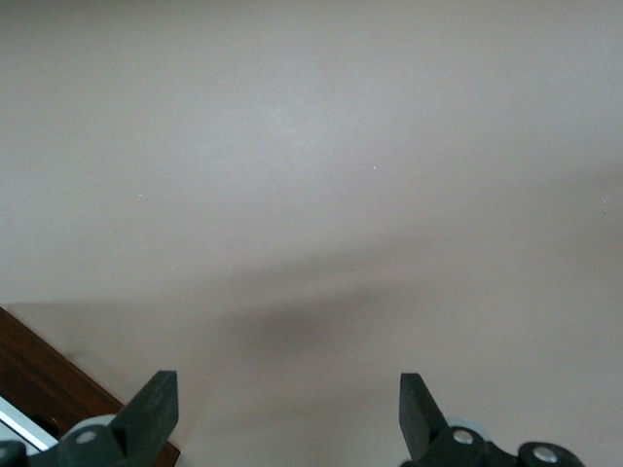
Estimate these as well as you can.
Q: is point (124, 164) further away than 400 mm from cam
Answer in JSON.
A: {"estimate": true}
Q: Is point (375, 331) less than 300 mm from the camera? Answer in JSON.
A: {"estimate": false}
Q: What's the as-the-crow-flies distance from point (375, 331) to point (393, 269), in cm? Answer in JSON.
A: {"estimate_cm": 10}
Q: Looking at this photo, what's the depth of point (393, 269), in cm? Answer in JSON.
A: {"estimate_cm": 57}
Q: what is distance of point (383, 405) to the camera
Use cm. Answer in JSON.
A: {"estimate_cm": 61}
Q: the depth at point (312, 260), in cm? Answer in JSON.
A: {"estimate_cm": 56}
